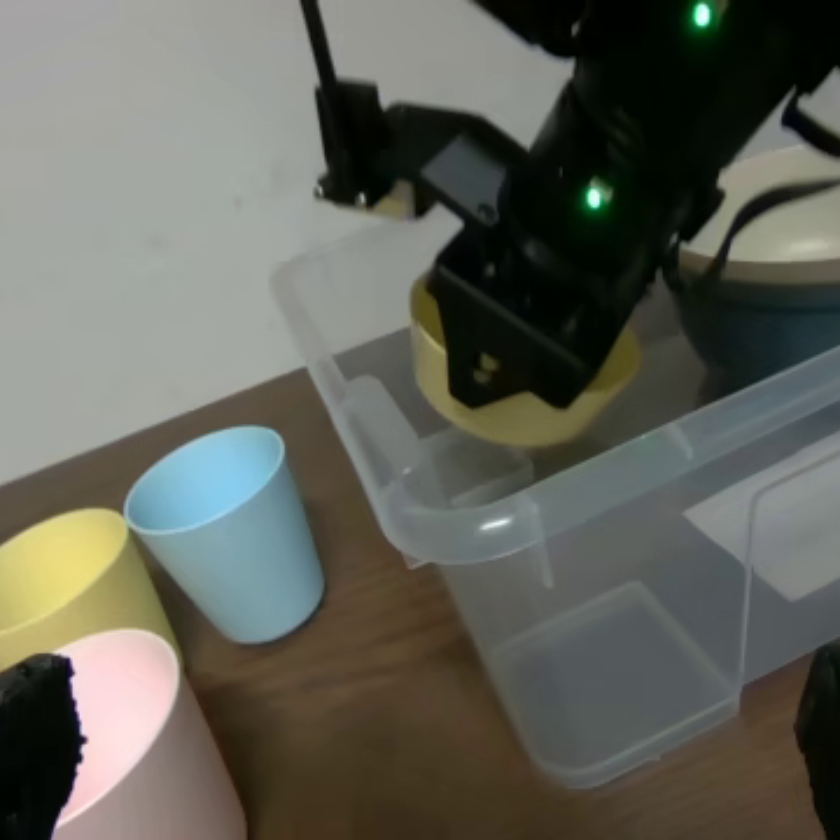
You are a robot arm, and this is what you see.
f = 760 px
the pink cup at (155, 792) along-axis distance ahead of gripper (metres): 0.078
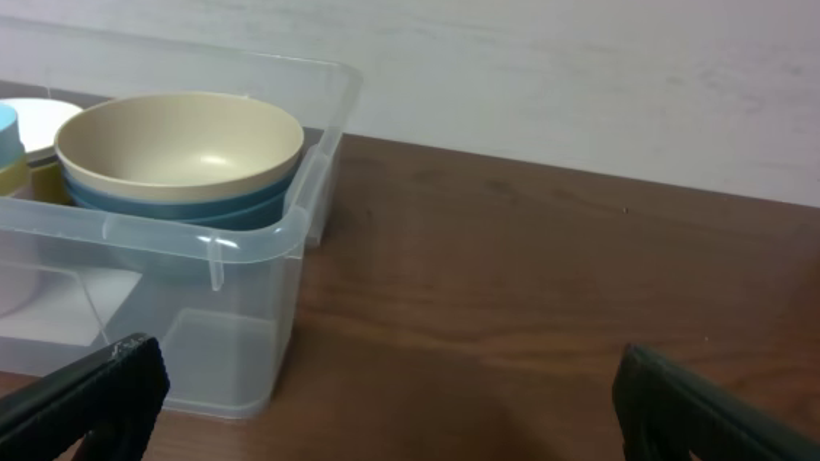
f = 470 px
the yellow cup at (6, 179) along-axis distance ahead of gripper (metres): 0.160
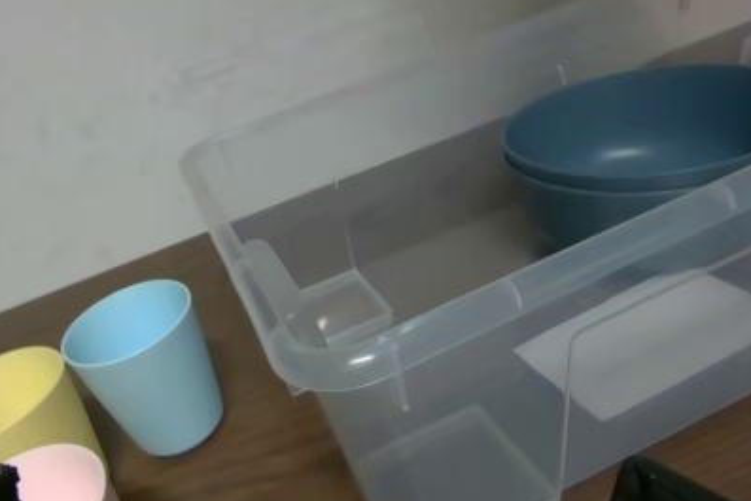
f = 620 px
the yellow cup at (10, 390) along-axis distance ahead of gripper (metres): 0.212
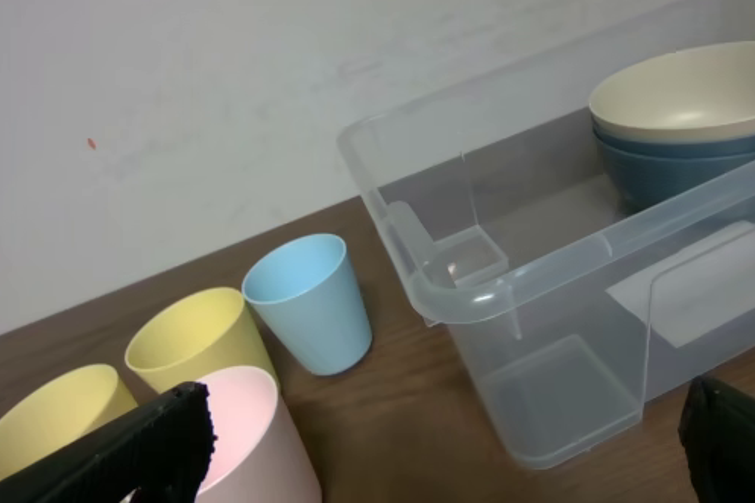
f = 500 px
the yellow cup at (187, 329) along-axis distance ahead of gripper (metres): 0.208
